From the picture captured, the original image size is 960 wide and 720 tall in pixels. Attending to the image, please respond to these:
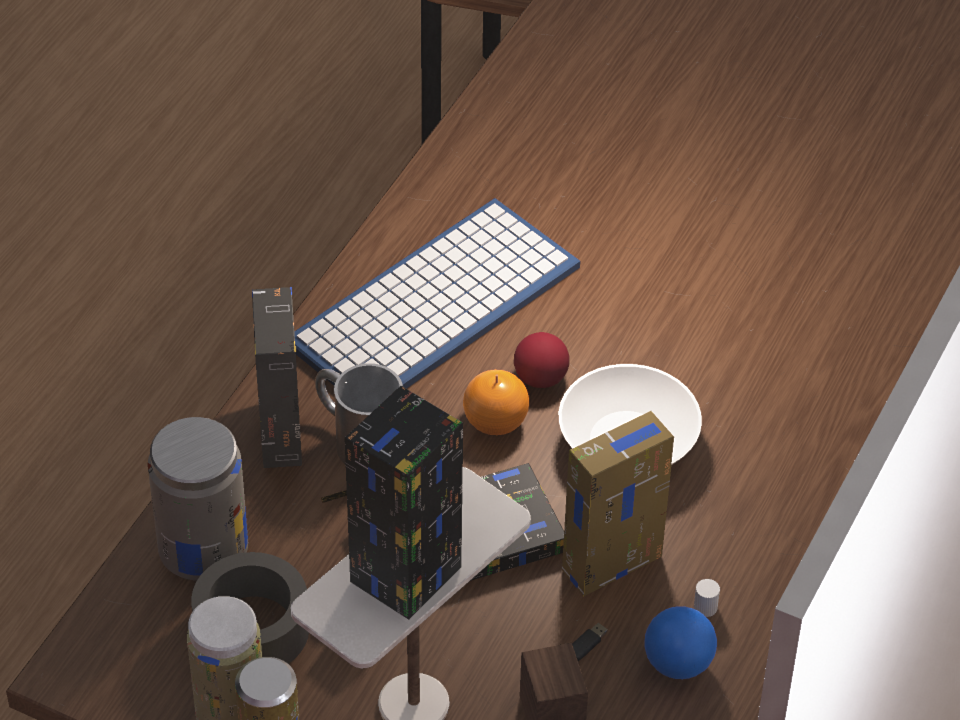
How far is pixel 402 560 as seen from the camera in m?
2.191

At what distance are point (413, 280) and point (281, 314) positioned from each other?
10.72 inches

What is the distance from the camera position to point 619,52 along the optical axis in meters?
3.056

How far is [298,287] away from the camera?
3.852m

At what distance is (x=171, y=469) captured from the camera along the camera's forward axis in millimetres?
2438

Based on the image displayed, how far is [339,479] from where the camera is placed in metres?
2.626

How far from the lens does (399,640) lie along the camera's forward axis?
2237mm

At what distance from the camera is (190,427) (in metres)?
2.472

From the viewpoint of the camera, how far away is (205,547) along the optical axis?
249.6cm

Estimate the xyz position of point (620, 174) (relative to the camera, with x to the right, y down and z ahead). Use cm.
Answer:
(15.4, -20.3, 292.1)

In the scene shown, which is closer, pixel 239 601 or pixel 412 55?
pixel 239 601

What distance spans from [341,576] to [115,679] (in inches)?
12.12

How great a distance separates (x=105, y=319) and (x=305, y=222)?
34.1 centimetres

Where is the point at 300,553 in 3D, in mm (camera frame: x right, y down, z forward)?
(-173, 186, 2564)

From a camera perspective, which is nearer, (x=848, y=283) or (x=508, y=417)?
(x=508, y=417)

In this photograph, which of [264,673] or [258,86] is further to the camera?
[258,86]

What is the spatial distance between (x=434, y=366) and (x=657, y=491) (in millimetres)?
339
